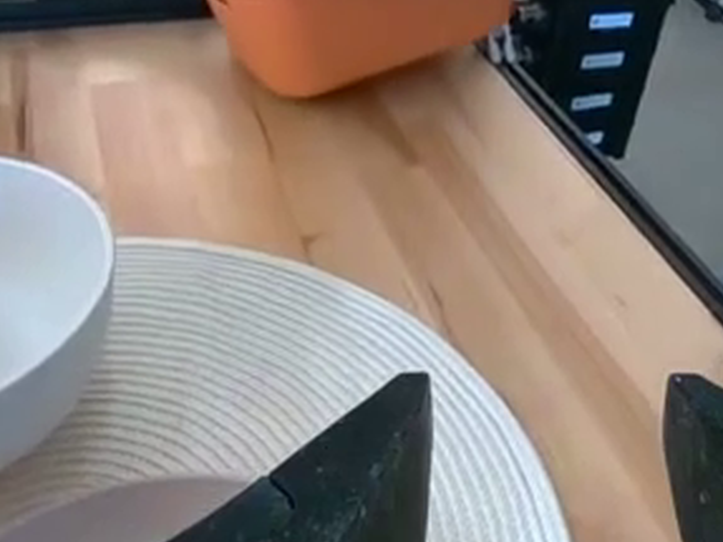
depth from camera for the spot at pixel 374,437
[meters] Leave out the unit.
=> 0.085
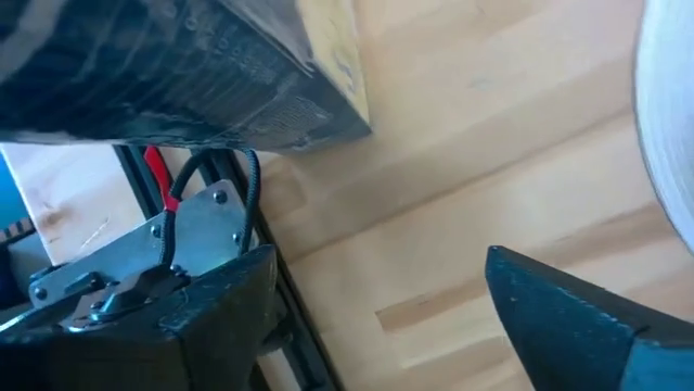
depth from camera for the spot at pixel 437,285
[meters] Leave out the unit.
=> 0.235
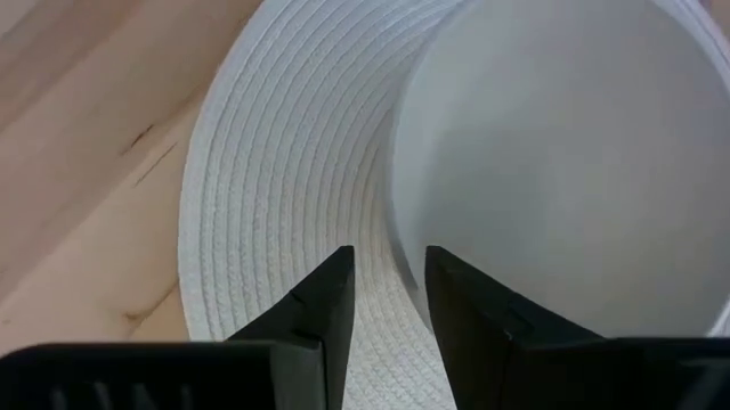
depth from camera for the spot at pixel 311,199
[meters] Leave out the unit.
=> 0.175
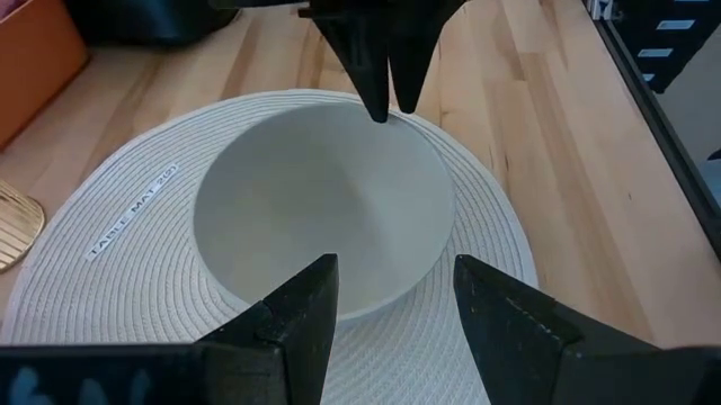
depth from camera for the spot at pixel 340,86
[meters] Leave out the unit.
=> 0.370
